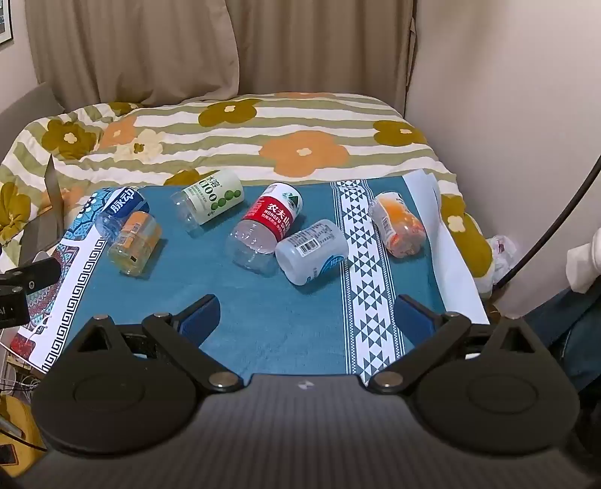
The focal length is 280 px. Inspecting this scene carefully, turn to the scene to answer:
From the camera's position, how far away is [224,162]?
34.27 inches

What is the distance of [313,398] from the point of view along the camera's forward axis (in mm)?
51

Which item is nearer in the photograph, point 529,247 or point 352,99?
point 529,247

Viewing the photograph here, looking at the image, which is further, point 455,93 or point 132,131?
point 132,131

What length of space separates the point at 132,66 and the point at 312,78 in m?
1.030

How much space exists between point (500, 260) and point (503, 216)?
0.148 meters

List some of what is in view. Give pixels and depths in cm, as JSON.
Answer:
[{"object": "blue cloth", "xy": [301, 312], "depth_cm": 32.9}, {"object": "orange cup", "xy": [397, 224], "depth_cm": 35.6}]

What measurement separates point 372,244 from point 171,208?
34.2 centimetres

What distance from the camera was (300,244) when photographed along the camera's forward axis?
1.064ft

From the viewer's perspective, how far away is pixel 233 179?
0.416m

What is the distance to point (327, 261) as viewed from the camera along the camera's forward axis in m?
0.332

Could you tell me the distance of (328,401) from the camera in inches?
1.95

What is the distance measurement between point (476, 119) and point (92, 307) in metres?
1.161

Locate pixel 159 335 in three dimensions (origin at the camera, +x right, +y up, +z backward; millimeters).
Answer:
(-44, -32, -72)

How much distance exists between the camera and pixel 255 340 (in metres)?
0.302

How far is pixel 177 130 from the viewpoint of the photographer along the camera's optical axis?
1.039 m

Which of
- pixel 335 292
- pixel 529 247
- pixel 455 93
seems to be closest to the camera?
pixel 335 292

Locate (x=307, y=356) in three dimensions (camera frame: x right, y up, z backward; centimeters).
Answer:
(0.3, -14.0, -29.0)
